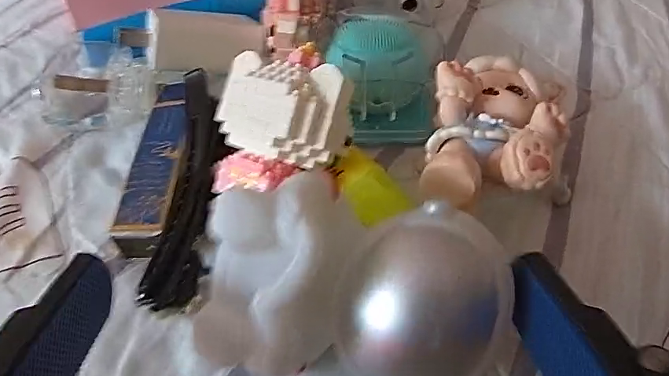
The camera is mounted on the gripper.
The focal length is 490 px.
The dark blue box at (152, 167) lies, in relation to the white brick-built toy at (277, 112), on the left side of it in the image.
The pig doll, as compared with the white brick-built toy at (277, 112), is found further to the right in the image.
In this photo, the way the black comb must go, left or right, to reach the toys is right.
In image terms, the vertical direction the teal round toy at (384, 65) must move to reach the dark blue box at (152, 167) is down.
Horizontal move in the image needed to bring the teal round toy at (384, 65) to the pig doll: right.
The toys is the target; the vertical direction the teal round toy at (384, 65) needs to travel in the image is down.
Moving the silver ball over to the white brick-built toy at (277, 112) requires a horizontal shift in the frame to the left.
toward the white brick-built toy at (277, 112), the camera-relative depth direction for the silver ball: farther
